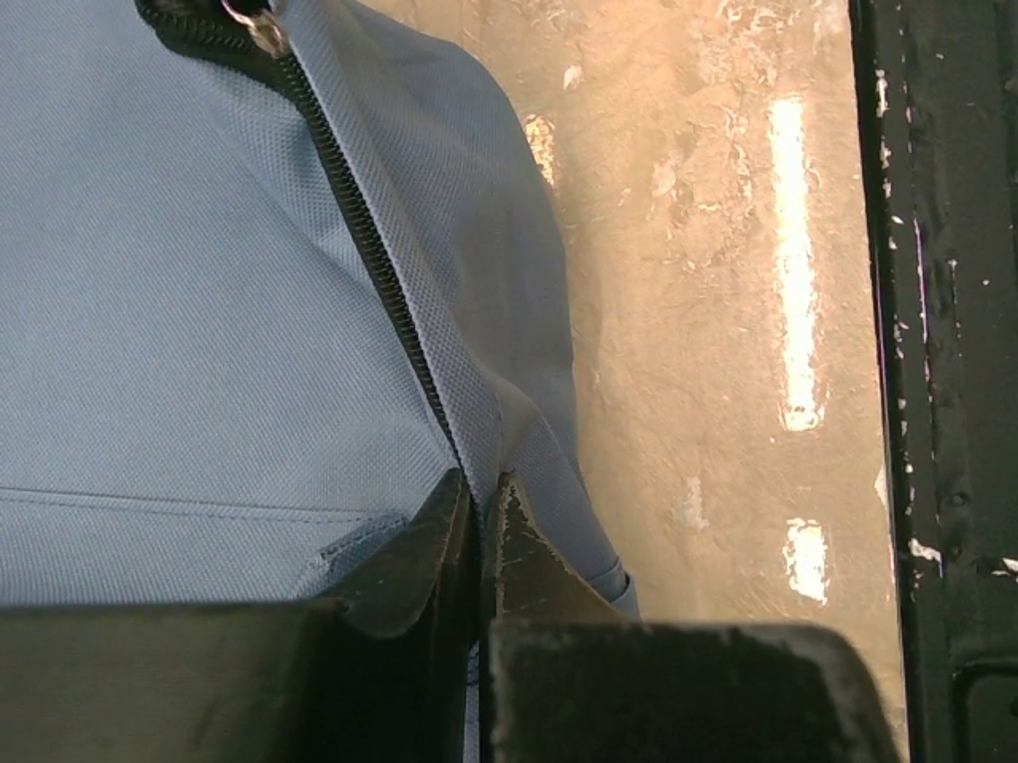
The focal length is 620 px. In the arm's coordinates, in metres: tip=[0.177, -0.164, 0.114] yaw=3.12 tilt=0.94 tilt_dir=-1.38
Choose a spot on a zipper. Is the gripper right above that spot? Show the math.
Zipper: pixel (245, 40)
Spot straight below the gripper: (568, 464)
Gap right in the image ~ -0.045 m
Gap up in the image ~ 0.100 m
Image right, in the arm's axes = (cos(yaw), sin(yaw)) = (cos(3.12), sin(3.12)) = (-1.000, 0.022)
Image up, in the arm's axes = (-sin(yaw), cos(yaw)) = (-0.022, -1.000)
Move = gap right * image right + gap up * image up = -0.045 * (-1.000, 0.022) + 0.100 * (-0.022, -1.000) = (0.043, -0.101) m
Goal = tip + move = (0.177, -0.164) + (0.043, -0.101) = (0.220, -0.265) m
Distance to move = sqrt(0.043**2 + (-0.101)**2) = 0.110 m
Lined up (within 0.02 m)? 0.110 >= 0.02, so no
